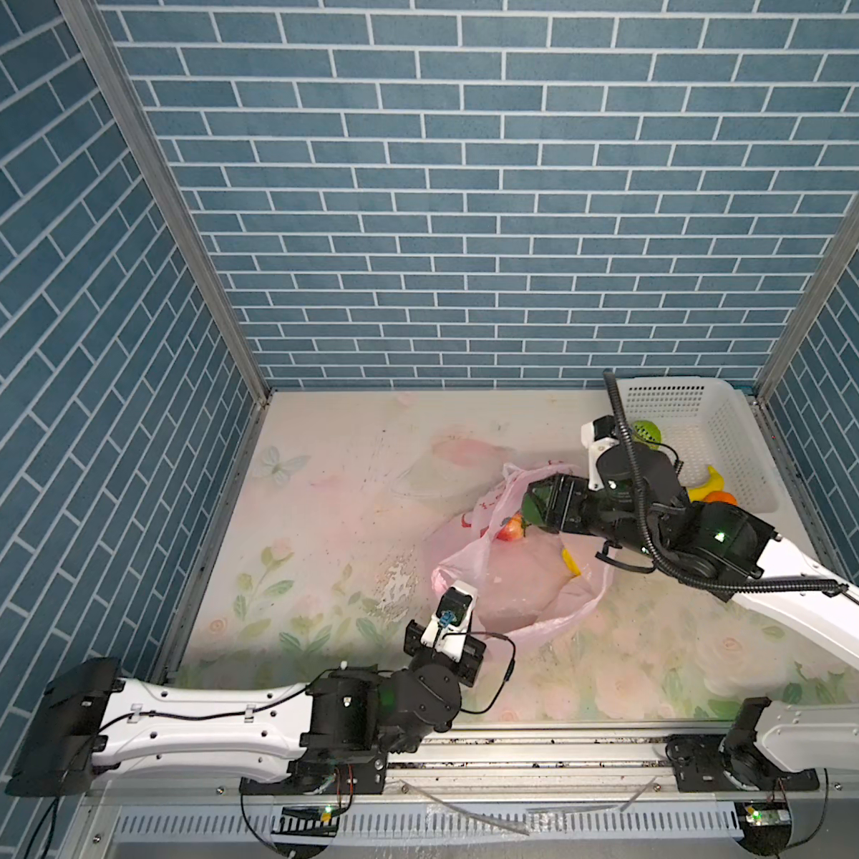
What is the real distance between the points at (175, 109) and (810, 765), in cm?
124.3
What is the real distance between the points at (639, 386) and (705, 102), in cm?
51.3
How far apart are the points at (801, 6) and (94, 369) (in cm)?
110.5
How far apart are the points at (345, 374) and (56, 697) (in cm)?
85.5
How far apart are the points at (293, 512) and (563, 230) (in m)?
0.756
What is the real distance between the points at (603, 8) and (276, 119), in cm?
51.1
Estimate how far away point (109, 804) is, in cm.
73.1
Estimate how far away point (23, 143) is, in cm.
64.1
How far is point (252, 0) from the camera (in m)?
0.721
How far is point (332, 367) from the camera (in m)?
1.233
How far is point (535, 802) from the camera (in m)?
0.724
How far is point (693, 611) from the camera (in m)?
0.909
